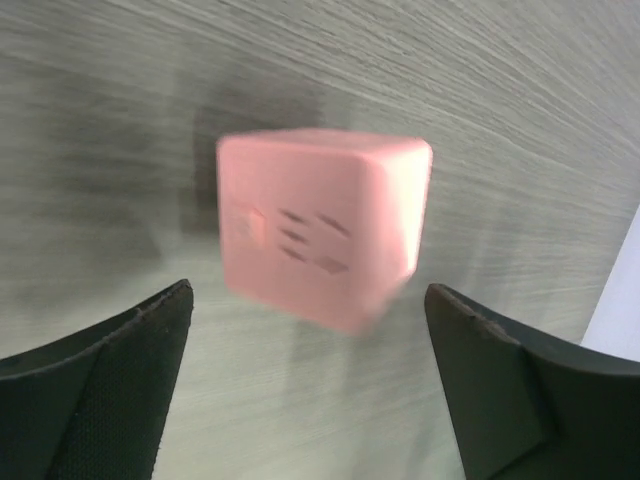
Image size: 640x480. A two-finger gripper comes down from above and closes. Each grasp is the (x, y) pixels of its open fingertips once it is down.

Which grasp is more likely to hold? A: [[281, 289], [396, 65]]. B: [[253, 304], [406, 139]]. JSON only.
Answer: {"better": "B", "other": "slips"}

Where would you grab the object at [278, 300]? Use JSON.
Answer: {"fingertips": [[298, 334], [355, 94]]}

